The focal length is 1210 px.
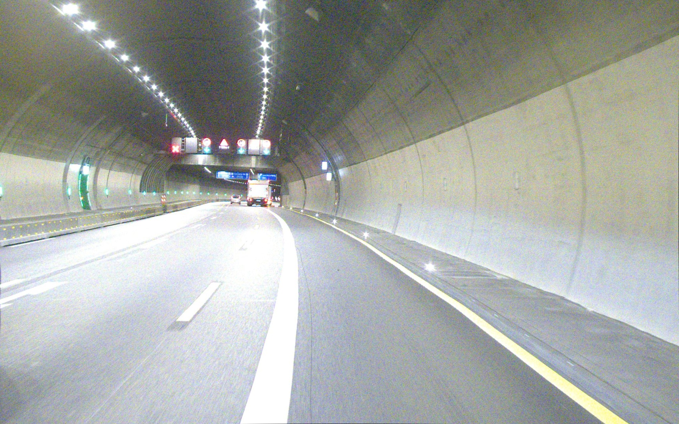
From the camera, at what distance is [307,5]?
35.3 m

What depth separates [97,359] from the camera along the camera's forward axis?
35.7 feet

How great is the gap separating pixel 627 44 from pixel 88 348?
6.76 m

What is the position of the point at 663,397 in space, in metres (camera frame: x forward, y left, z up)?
(8.46, -2.28, -1.32)

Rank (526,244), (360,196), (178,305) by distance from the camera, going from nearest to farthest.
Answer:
(178,305), (526,244), (360,196)

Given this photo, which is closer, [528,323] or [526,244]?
[528,323]

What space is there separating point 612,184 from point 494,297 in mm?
2158

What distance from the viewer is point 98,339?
40.1 ft

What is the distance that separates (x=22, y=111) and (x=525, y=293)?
38.5 metres

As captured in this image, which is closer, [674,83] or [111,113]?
[674,83]

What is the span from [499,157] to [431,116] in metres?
8.63

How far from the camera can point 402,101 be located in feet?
121

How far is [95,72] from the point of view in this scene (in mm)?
55906

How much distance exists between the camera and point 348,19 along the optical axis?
108ft

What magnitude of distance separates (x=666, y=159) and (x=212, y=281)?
8.89 m

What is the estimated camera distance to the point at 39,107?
176 ft

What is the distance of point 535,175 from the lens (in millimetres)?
21027

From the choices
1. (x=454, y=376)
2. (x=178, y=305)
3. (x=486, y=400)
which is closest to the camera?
(x=486, y=400)

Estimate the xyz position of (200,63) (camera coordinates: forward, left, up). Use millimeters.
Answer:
(63987, 7206, 7562)

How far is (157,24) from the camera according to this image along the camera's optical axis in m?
48.3

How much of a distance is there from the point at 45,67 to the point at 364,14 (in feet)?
71.2

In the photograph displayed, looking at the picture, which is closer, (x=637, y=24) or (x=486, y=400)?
(x=486, y=400)

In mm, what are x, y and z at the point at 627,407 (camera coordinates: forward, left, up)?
(8342, -2002, -1366)
